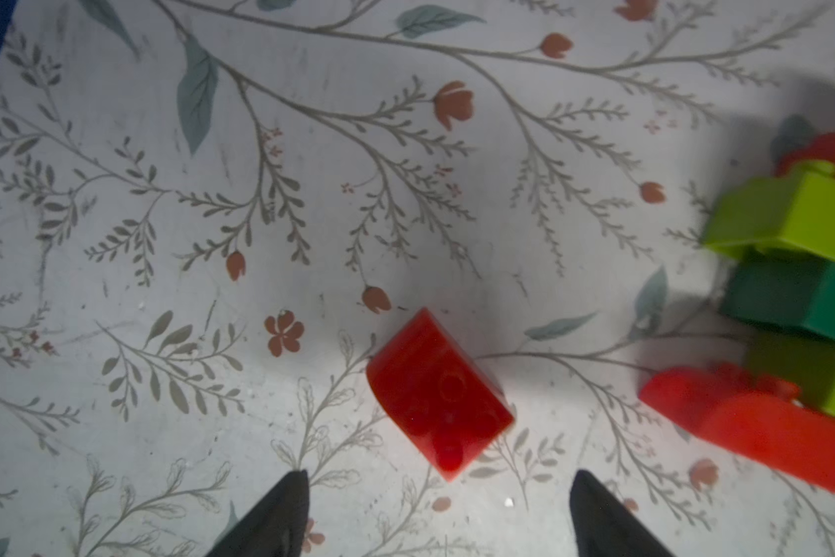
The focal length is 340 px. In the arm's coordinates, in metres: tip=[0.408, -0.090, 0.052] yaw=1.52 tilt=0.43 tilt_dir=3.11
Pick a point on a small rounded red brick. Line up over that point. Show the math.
Small rounded red brick: at (436, 395)
Going straight down, the gripper lands at: (435, 452)
Gap right in the image ≈ 0.001 m
Gap up in the image ≈ 0.018 m
Image right, in the arm's axes = (cos(yaw), sin(yaw)) = (cos(1.52), sin(1.52)) = (0.051, 0.999)
Image up, in the arm's axes = (-sin(yaw), cos(yaw)) = (-0.999, 0.051)
Move = gap right * image right + gap up * image up = 0.001 * (0.051, 0.999) + 0.018 * (-0.999, 0.051) = (-0.018, 0.002) m
New position = tip + move = (0.408, -0.090) + (-0.018, 0.002) = (0.390, -0.088) m
Length of the move = sqrt((-0.018)^2 + 0.002^2) = 0.018 m
Already lined up (within 0.02 m)? 0.018 < 0.02, so yes
